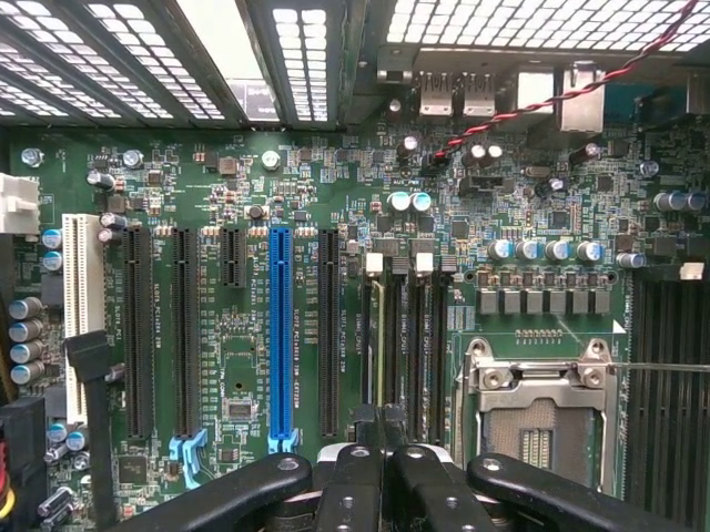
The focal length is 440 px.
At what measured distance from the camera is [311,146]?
0.192m

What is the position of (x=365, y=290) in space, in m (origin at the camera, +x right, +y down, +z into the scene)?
(0.005, 0.009, 0.195)

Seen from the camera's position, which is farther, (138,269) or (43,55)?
(138,269)

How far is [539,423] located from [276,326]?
12.8cm

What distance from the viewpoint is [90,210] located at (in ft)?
0.616

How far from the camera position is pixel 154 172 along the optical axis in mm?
188

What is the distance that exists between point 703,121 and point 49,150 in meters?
0.295

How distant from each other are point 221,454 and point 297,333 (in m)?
0.065

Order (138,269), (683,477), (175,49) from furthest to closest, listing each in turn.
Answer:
(683,477), (138,269), (175,49)

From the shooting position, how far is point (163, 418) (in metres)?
0.194

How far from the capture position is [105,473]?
0.186 m

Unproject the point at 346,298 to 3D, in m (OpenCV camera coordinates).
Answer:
(-0.003, 0.012, 0.196)

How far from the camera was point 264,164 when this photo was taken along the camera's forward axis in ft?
0.624

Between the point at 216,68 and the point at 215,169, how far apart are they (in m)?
0.066

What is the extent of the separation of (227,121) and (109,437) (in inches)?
5.65

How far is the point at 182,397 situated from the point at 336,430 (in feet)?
0.226

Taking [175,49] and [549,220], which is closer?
[175,49]

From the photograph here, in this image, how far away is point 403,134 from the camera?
0.193 meters

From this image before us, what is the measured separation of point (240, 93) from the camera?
0.150 m

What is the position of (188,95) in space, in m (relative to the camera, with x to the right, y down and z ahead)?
(-0.058, -0.061, 0.151)

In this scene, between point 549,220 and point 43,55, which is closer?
point 43,55

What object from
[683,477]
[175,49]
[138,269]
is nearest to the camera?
[175,49]

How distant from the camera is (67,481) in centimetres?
19.3
